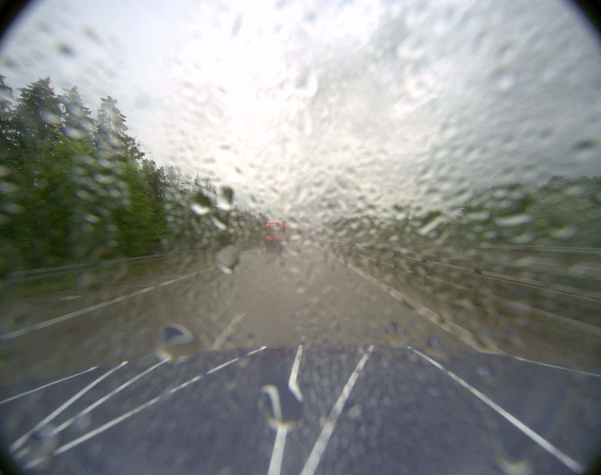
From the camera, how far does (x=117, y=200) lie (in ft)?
36.5

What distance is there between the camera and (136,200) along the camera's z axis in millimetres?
11562

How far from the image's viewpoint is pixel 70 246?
9.59 m

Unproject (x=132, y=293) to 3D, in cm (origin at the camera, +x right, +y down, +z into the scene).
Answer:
(-540, 172, 672)

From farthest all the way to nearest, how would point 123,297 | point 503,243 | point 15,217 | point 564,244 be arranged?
point 503,243, point 564,244, point 15,217, point 123,297

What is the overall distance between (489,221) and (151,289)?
1110 inches

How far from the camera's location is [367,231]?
2452 inches

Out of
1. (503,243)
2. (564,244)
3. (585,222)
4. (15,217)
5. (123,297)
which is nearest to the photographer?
(123,297)

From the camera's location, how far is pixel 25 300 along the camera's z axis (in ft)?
21.0

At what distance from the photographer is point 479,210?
23213 mm

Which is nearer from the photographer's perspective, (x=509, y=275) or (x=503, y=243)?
(x=509, y=275)

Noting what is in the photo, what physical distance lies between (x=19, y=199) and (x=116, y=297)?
592cm

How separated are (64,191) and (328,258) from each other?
14.4 metres

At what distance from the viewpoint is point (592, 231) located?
46.6 feet

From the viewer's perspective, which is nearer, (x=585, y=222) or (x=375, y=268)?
(x=375, y=268)

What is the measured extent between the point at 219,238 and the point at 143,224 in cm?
1420

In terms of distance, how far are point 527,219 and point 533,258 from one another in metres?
5.95

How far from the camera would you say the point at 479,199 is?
75.7ft

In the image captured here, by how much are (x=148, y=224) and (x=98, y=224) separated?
16.4ft

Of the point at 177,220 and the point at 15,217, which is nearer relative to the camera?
the point at 15,217

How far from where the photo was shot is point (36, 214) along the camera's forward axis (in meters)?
8.80

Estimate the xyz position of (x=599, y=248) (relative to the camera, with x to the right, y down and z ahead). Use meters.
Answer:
(19.46, 0.53, 13.81)

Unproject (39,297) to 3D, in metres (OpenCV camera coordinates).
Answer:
(-8.66, 1.89, 6.98)
